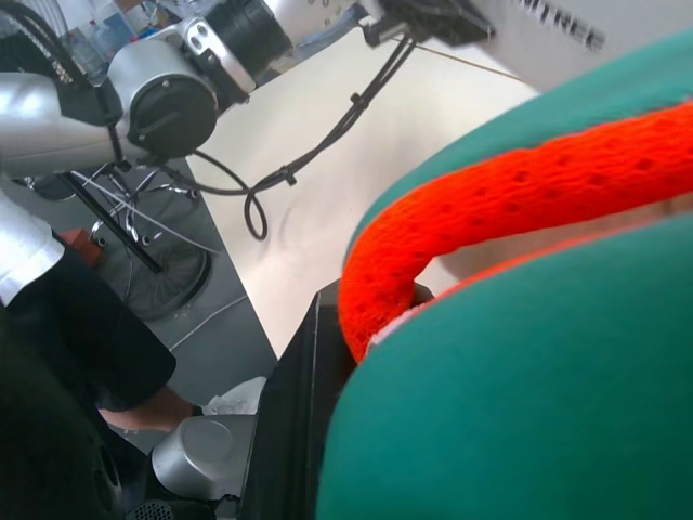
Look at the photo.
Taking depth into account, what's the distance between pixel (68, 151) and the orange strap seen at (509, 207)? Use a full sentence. Between pixel (68, 151) and the orange strap seen at (509, 207), the distance is 0.298 m.
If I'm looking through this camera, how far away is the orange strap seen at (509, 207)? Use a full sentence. The orange strap seen at (509, 207) has a depth from the camera of 0.060 m.
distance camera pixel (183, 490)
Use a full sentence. The camera depth at pixel (183, 490) is 0.399 m.
